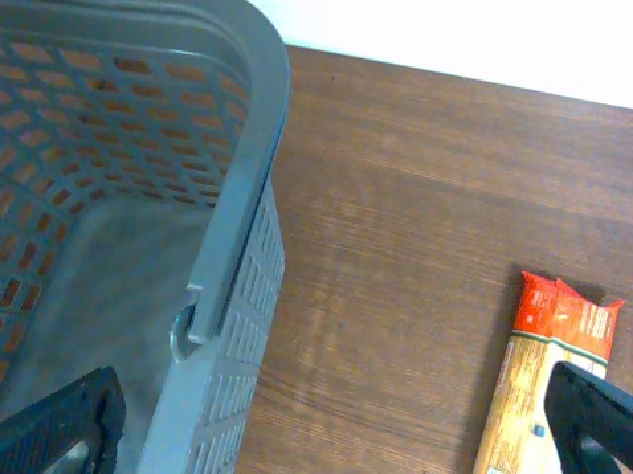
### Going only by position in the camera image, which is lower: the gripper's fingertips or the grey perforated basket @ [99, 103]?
the gripper's fingertips

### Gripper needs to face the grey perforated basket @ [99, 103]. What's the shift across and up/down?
0.177 m to the left, 0.021 m up

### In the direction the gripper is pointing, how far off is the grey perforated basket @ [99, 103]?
around 0.257 m

